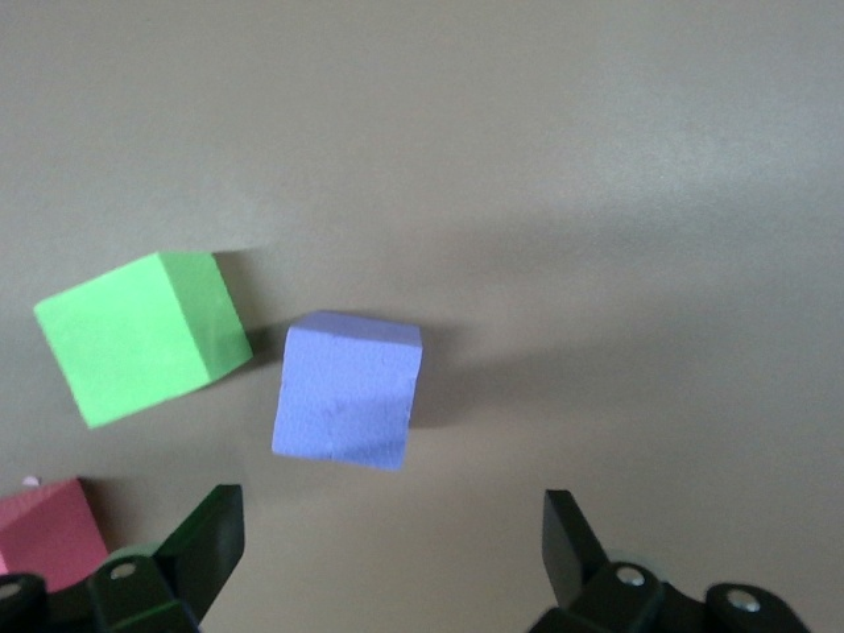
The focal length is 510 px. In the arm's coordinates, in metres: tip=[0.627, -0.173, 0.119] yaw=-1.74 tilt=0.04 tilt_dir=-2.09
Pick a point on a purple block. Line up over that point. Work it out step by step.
Purple block: at (350, 372)
Where the gripper would land: (397, 446)
Offset right in the picture ≈ -0.019 m
Offset up in the picture ≈ 0.035 m
Picture right, in the arm's axes = (cos(yaw), sin(yaw)) = (cos(-1.74), sin(-1.74)) = (-0.168, -0.986)
Picture up, in the arm's axes = (-sin(yaw), cos(yaw)) = (0.986, -0.168)
Move = offset right × picture right + offset up × picture up = -0.019 × (-0.168, -0.986) + 0.035 × (0.986, -0.168) = (0.038, 0.013) m
New position = tip + move = (0.627, -0.173) + (0.038, 0.013) = (0.665, -0.160) m
Distance to move = √(0.038² + 0.013²) = 0.040 m
Lined up before moving (within 0.02 m)? 0.040 ≥ 0.02, so no
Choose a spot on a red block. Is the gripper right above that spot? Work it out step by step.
Red block: at (50, 540)
Where the gripper would land: (397, 446)
Offset right in the picture ≈ -0.178 m
Offset up in the picture ≈ -0.054 m
Picture right, in the arm's axes = (cos(yaw), sin(yaw)) = (cos(-1.74), sin(-1.74)) = (-0.168, -0.986)
Picture up, in the arm's axes = (-sin(yaw), cos(yaw)) = (0.986, -0.168)
Move = offset right × picture right + offset up × picture up = -0.178 × (-0.168, -0.986) + (-0.054) × (0.986, -0.168) = (-0.023, 0.185) m
New position = tip + move = (0.627, -0.173) + (-0.023, 0.185) = (0.604, 0.012) m
Distance to move = √((-0.023)² + 0.185²) = 0.186 m
Lined up (within 0.02 m)? 0.186 ≥ 0.02, so no
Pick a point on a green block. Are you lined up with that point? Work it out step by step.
Green block: at (141, 335)
Where the gripper would land: (397, 446)
Offset right in the picture ≈ -0.108 m
Offset up in the picture ≈ 0.054 m
Picture right, in the arm's axes = (cos(yaw), sin(yaw)) = (cos(-1.74), sin(-1.74)) = (-0.168, -0.986)
Picture up, in the arm's axes = (-sin(yaw), cos(yaw)) = (0.986, -0.168)
Move = offset right × picture right + offset up × picture up = -0.108 × (-0.168, -0.986) + 0.054 × (0.986, -0.168) = (0.071, 0.097) m
New position = tip + move = (0.627, -0.173) + (0.071, 0.097) = (0.698, -0.076) m
Distance to move = √(0.071² + 0.097²) = 0.120 m
Lined up (within 0.02 m)? 0.120 ≥ 0.02, so no
